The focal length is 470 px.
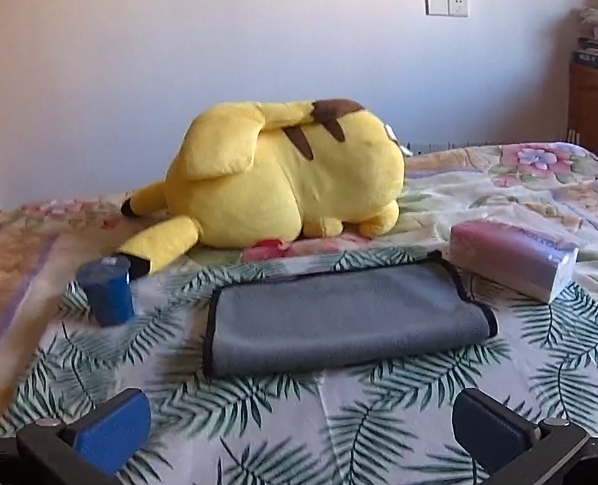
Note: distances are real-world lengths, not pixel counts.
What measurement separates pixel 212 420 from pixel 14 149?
5.381 ft

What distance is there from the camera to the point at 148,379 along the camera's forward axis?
413mm

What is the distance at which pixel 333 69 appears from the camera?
5.115ft

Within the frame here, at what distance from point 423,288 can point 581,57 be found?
1594mm

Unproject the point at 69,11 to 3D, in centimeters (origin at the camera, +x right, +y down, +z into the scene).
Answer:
(-79.6, -82.5, 136.4)

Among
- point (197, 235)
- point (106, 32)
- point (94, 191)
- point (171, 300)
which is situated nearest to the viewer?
point (171, 300)

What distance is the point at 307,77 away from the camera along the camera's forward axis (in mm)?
1564

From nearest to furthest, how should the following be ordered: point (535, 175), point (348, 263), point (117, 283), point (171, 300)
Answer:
point (117, 283) < point (171, 300) < point (348, 263) < point (535, 175)

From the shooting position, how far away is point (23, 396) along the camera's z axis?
1.265 ft

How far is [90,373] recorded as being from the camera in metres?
0.422

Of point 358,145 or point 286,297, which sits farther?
point 358,145

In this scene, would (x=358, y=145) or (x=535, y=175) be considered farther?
(x=535, y=175)

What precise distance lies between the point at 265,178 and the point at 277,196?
0.031 metres

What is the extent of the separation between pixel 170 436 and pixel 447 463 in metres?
0.212

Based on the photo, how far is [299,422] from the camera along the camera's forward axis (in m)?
0.354

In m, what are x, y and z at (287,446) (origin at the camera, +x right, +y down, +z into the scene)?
(-0.009, 0.154, 0.333)

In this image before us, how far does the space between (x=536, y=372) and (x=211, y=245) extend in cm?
46.6

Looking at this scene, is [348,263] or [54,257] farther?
[54,257]

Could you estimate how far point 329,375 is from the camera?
0.404 m

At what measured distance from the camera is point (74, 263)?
67.0 cm

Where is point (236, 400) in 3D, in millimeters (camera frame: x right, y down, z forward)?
(-53, 133, 379)

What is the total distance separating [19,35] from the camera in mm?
1363

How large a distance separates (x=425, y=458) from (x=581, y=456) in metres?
0.263
